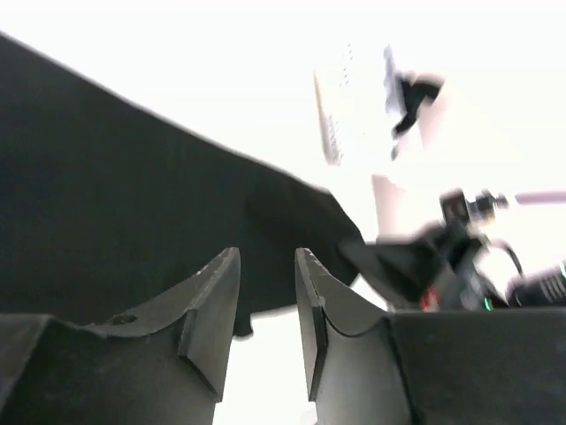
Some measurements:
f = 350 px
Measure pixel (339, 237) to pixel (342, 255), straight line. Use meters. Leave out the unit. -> 0.024
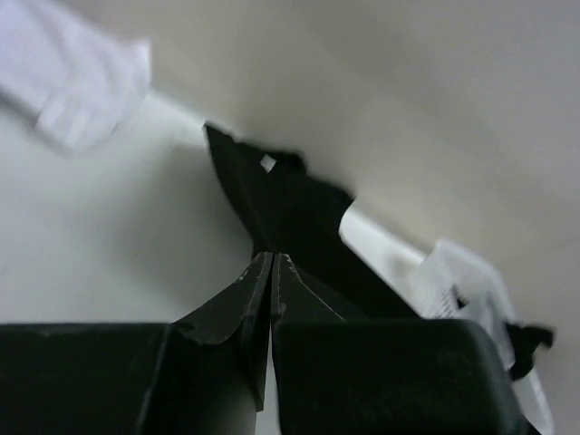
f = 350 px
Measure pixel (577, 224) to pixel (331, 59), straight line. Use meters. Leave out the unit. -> 0.666
